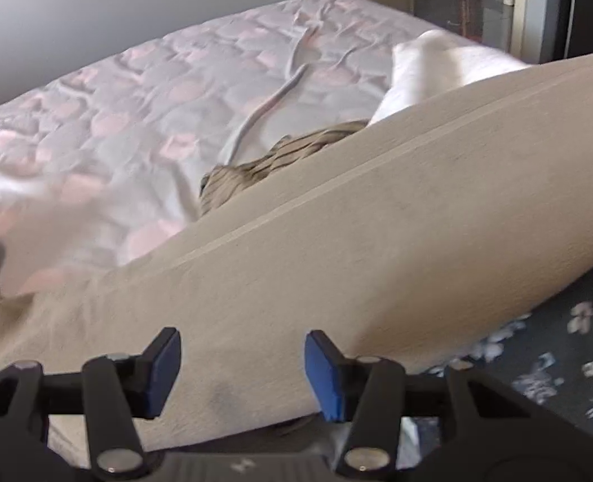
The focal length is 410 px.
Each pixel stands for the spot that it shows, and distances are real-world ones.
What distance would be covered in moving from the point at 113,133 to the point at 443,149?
0.568 metres

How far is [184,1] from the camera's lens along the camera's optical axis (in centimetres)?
152.9

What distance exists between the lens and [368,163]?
10.25 inches

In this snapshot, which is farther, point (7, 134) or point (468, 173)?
point (7, 134)

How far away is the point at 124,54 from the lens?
921mm

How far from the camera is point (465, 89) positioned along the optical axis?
0.254 m

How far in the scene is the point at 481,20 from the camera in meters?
2.238

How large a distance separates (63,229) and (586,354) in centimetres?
55.0

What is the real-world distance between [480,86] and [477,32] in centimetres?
234.6

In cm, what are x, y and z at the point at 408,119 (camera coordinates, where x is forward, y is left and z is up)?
(26.4, -7.6, 7.9)

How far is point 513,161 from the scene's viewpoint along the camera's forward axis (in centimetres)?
20.9

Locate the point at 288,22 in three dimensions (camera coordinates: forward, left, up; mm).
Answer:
(890, 7, 512)

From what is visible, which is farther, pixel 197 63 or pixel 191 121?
pixel 197 63

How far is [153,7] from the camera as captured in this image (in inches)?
58.62

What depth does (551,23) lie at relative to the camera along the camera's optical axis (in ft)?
4.237

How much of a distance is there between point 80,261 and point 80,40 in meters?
1.470

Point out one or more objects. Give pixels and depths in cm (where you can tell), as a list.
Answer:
- dark floral fabric [590,366]: 16.4 cm
- white folded cloth [438,67]: 30.4 cm
- ribbed olive cloth [280,158]

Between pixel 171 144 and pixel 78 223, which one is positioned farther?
pixel 171 144
